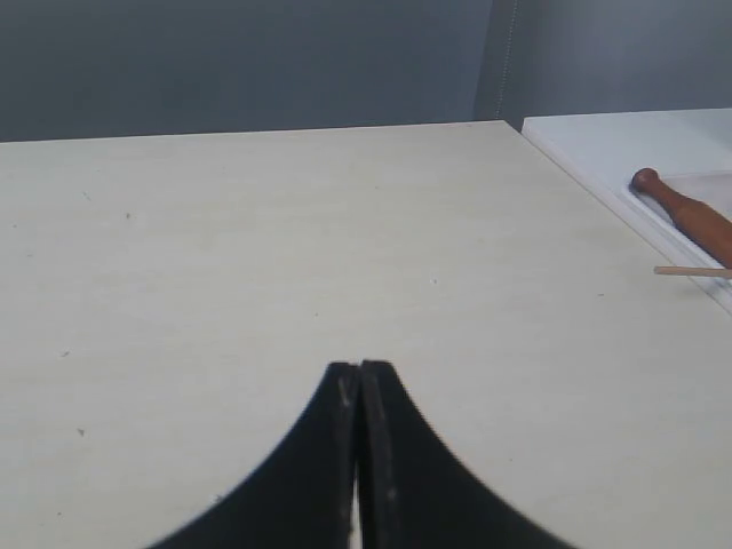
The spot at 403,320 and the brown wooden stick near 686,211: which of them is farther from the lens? The brown wooden stick near 686,211 is the farther one.
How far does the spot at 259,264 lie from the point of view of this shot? About 0.439 m from the camera.
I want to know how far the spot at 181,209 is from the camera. I'd say 0.503 m.
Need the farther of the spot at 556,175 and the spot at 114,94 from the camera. Probably the spot at 114,94.
